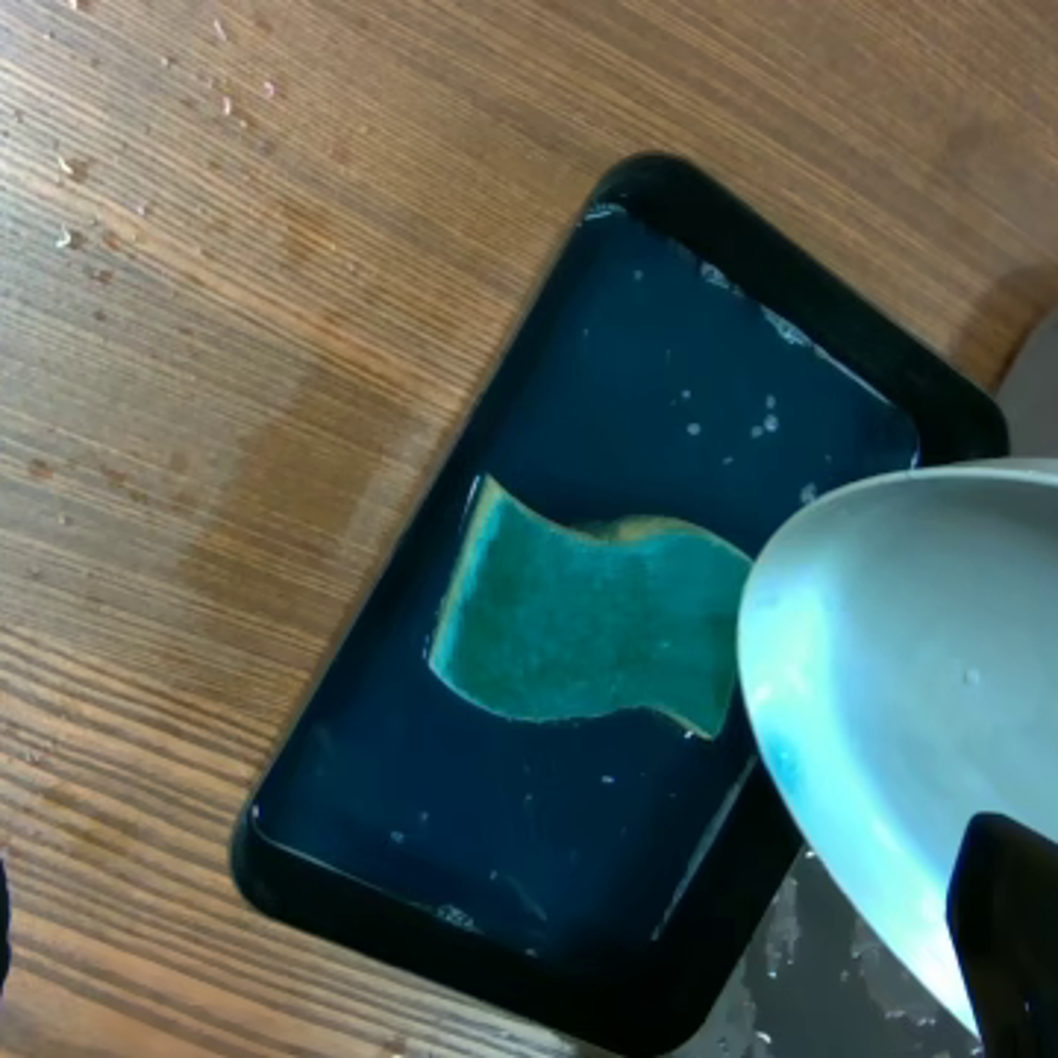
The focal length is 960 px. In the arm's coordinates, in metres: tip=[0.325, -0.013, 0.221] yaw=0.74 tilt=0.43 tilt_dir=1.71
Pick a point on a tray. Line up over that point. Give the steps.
Tray: pixel (545, 862)
Spot straight below the gripper: (298, 561)
Gap right in the picture ≈ 0.089 m
Gap up in the picture ≈ -0.116 m
Picture right, in the arm's axes = (cos(yaw), sin(yaw)) = (cos(0.74), sin(0.74)) = (0.738, 0.674)
Picture up, in the arm's axes = (-sin(yaw), cos(yaw)) = (-0.674, 0.738)
Move = gap right * picture right + gap up * picture up = 0.089 * (0.738, 0.674) + (-0.116) * (-0.674, 0.738) = (0.144, -0.026) m
Goal = tip + move = (0.325, -0.013) + (0.144, -0.026) = (0.469, -0.039) m
Length of the move = sqrt(0.144^2 + (-0.026)^2) = 0.146 m
Lined up already (within 0.02 m)? 0.146 >= 0.02, so no
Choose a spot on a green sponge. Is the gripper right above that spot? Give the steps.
Green sponge: pixel (583, 633)
Spot straight below the gripper: (298, 561)
Gap right in the picture ≈ 0.089 m
Gap up in the picture ≈ -0.021 m
Picture right, in the arm's axes = (cos(yaw), sin(yaw)) = (cos(0.74), sin(0.74)) = (0.738, 0.674)
Picture up, in the arm's axes = (-sin(yaw), cos(yaw)) = (-0.674, 0.738)
Move = gap right * picture right + gap up * picture up = 0.089 * (0.738, 0.674) + (-0.021) * (-0.674, 0.738) = (0.080, 0.044) m
Goal = tip + move = (0.325, -0.013) + (0.080, 0.044) = (0.405, 0.031) m
Length of the move = sqrt(0.080^2 + 0.044^2) = 0.091 m
Lined up (within 0.02 m)? 0.091 >= 0.02, so no
